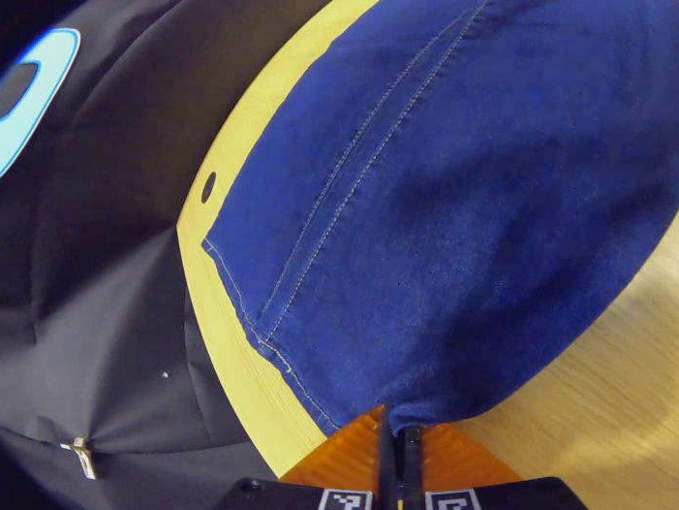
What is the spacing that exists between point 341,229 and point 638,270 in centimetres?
16.7

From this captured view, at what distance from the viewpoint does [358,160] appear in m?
0.197

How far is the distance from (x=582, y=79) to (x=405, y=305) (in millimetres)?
164

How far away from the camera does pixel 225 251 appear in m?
0.343

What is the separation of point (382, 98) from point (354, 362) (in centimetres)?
20.0

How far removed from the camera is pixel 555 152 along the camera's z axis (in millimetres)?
103

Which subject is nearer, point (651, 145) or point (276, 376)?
point (651, 145)

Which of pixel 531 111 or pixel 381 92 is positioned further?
pixel 381 92

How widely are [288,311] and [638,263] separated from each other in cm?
21.8

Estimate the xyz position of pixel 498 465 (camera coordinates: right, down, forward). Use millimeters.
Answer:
(45, 74, 65)

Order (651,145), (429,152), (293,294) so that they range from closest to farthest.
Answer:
(651,145), (429,152), (293,294)

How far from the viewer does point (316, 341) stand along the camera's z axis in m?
0.201

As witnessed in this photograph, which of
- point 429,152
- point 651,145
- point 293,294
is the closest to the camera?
point 651,145

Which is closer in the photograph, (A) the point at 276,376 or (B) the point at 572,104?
(B) the point at 572,104

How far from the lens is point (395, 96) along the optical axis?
184mm

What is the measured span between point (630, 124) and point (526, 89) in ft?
0.192

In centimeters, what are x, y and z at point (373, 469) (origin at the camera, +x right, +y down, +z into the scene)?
(0.6, 7.4, 7.3)

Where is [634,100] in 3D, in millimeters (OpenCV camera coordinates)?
(122, -83, 71)

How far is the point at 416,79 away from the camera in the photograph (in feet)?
0.571

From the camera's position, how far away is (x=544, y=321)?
0.102 metres

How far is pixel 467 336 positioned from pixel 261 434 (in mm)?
241

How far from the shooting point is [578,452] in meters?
0.073

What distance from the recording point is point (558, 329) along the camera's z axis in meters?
0.097
